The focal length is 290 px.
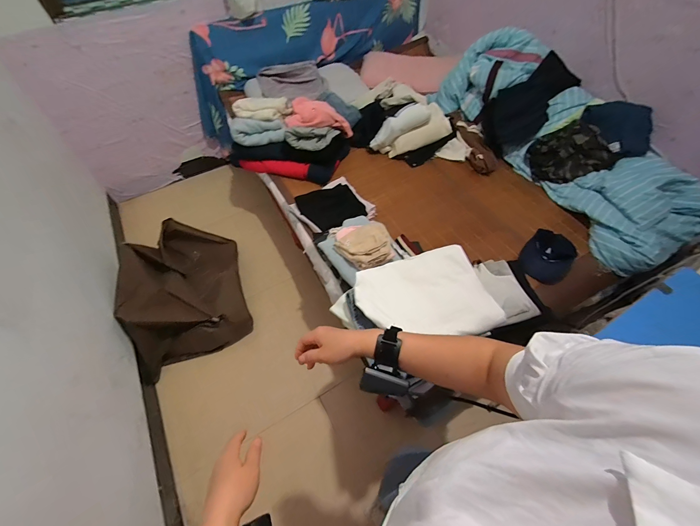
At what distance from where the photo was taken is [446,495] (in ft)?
0.723

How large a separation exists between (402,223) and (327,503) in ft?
3.673

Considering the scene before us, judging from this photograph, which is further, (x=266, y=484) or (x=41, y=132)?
(x=41, y=132)

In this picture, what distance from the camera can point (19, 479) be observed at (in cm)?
61.7

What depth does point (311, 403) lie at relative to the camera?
1.273 m

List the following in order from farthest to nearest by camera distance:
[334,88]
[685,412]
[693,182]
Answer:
1. [334,88]
2. [693,182]
3. [685,412]

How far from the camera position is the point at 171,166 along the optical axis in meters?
1.969

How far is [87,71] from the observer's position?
1452 mm

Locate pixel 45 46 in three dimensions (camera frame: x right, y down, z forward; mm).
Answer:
(-1359, -967, 1317)

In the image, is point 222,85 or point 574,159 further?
point 222,85

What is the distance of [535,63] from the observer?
1.446 metres

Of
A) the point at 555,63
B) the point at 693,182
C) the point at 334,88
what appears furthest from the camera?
the point at 334,88

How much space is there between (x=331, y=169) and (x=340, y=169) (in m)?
0.053

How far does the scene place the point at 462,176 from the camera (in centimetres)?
146.9

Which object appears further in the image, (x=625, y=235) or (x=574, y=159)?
(x=574, y=159)

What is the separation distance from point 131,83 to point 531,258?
216.8 cm

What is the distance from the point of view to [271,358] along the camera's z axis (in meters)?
1.410

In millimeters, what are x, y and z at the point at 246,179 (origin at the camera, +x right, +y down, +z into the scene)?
(-714, -573, 2035)

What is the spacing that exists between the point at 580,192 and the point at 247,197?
188.0cm

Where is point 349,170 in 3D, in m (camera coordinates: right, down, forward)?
(-0.003, -0.454, 1.453)

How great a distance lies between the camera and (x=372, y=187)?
141.7 cm

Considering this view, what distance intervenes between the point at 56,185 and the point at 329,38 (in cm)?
169.2

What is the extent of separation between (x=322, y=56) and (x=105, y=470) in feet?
7.466
